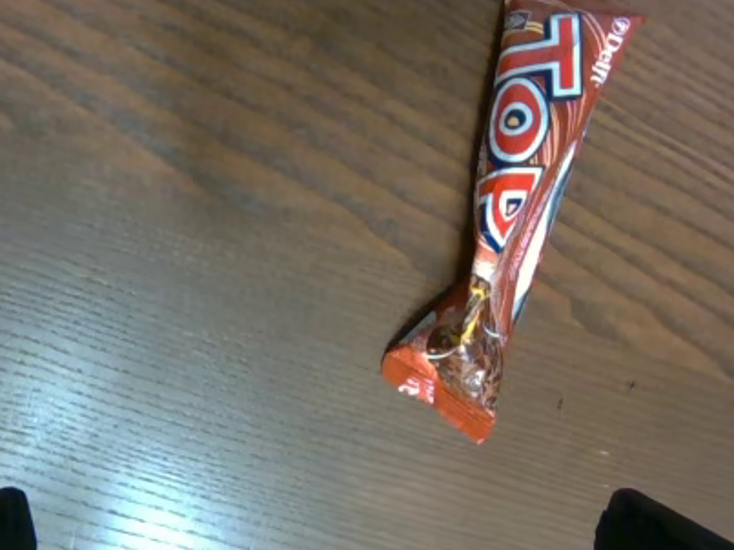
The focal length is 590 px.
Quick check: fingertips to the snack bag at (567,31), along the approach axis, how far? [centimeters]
Close to 17 cm.

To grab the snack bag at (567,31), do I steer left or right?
The answer is right.

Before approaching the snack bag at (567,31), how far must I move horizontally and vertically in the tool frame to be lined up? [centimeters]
Shift 9 cm right and 7 cm up.

